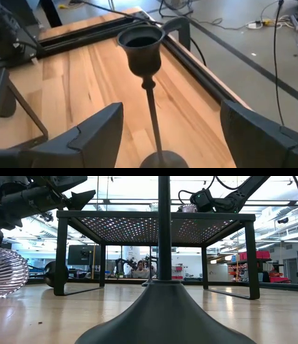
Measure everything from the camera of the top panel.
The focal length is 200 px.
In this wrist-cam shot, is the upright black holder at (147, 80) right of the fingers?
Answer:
No
